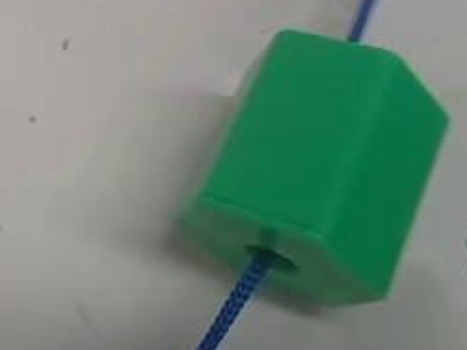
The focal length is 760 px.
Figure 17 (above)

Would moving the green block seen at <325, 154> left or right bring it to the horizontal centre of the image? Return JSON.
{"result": "left"}
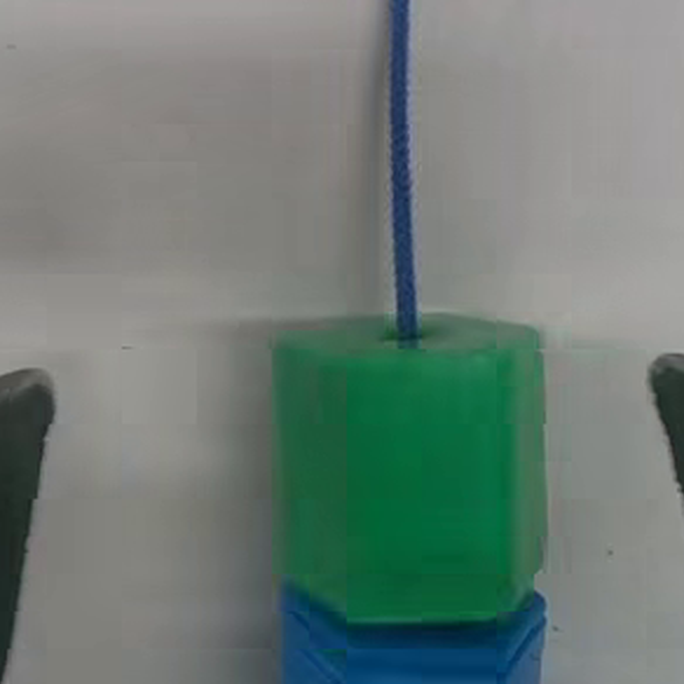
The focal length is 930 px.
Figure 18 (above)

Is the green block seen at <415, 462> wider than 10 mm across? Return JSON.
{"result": true}
